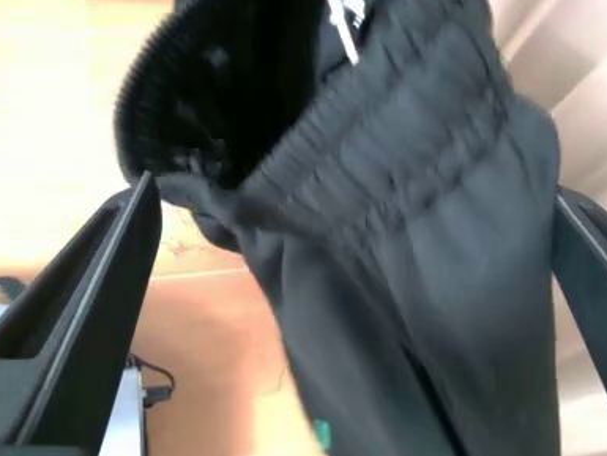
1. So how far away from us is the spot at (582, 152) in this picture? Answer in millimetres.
816
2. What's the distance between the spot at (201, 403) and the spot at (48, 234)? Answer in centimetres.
52.1
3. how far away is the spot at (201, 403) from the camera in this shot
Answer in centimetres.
108.1
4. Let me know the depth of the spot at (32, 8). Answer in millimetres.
1442
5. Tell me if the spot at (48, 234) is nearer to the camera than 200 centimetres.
yes
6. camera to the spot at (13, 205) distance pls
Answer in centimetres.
116.8
